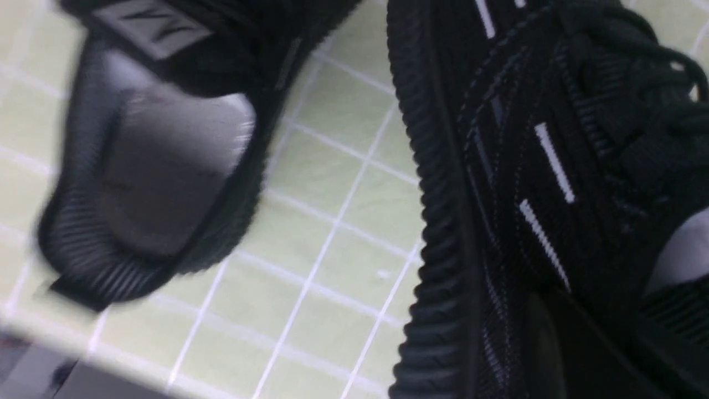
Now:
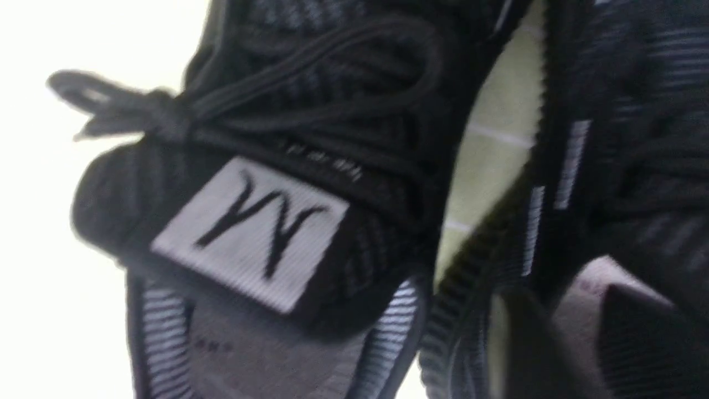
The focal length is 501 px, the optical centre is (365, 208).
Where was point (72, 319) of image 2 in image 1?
[12, 184]
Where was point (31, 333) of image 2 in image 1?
out of view
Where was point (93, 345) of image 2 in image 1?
[26, 207]
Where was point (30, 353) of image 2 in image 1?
out of view
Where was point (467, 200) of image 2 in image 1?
[323, 124]
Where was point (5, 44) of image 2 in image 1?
out of view
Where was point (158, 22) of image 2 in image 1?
out of view
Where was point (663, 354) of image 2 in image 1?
on the gripper
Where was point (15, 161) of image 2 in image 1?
out of view
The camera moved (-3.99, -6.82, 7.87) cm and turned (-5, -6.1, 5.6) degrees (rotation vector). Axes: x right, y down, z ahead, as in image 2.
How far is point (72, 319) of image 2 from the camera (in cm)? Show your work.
Match in image 1: (12, 184)
Lens distortion: small
Without the rotation = (12, 184) rotated by (5, 6.1, -5.6) degrees = (82, 173)
Shift in y = 173 - 319 = -146 px
Pixels from centre = 173 - 208 = -35 px
Depth = (focal length * move down - pixels from centre * move ahead) / shift = (501 * (-6.82) - (-35) * 7.87) / (-146) = (-3416.82 - (-275.45)) / (-146) = -3141.37 / (-146) = 21.5 cm
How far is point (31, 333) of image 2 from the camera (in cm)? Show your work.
Match in image 1: out of view, so can't triangulate
Depth by eye: about 21.7 cm
